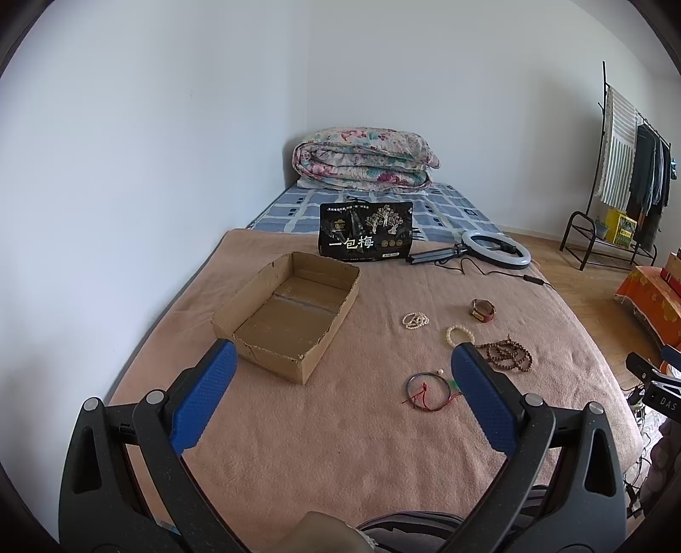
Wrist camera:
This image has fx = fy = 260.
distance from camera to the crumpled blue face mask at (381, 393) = No crumpled blue face mask visible
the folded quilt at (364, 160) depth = 48.4 in
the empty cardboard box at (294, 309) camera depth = 19.1 in
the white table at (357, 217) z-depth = Not visible
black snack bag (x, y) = (366, 236)
